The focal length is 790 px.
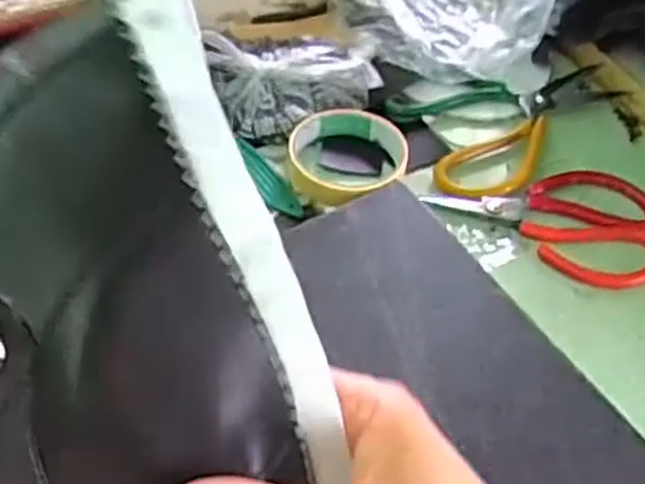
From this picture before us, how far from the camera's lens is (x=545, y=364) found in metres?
0.45

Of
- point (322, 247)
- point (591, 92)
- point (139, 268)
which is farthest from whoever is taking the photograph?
point (591, 92)

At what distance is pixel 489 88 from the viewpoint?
2.083 feet

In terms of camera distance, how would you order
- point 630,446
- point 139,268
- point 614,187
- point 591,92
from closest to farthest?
point 139,268 < point 630,446 < point 614,187 < point 591,92

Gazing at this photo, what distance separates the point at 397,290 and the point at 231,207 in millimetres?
264

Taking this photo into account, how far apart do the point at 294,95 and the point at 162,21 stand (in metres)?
0.38

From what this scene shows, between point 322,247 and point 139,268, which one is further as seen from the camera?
point 322,247

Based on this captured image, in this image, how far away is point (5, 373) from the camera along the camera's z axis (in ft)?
0.69

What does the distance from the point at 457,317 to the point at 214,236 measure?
0.872ft

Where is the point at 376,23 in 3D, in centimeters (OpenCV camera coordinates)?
(4.3, -17.3, 62.8)

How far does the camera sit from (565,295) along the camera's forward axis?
526 millimetres

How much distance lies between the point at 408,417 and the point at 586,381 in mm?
236

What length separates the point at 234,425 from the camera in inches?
9.36

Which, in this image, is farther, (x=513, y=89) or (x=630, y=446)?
(x=513, y=89)

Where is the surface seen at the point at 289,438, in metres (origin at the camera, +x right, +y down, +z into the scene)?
(-0.011, 0.062, 0.248)

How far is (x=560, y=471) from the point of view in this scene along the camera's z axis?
413 mm

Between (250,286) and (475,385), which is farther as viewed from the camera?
(475,385)

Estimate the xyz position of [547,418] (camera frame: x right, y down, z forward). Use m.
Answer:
(0.121, 0.095, 0.428)

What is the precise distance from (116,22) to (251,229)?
0.230ft

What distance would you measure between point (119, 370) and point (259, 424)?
0.05 meters

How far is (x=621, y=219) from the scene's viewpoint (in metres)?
0.56

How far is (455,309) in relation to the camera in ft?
1.55

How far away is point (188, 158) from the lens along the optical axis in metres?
0.23
